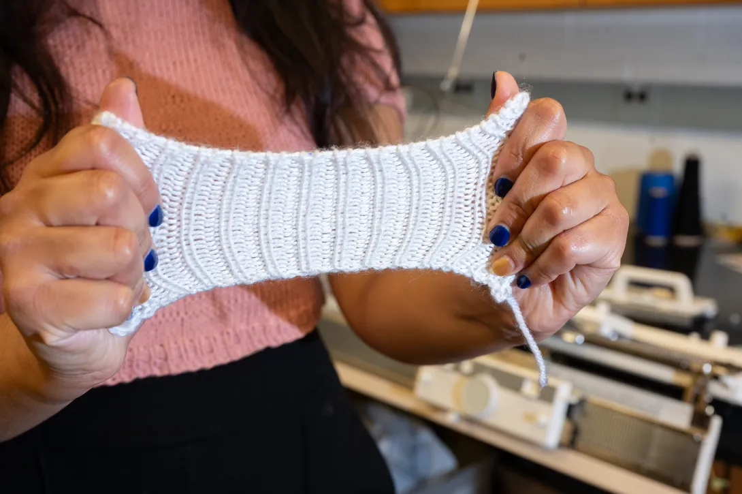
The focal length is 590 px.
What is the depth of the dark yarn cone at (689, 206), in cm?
133.3
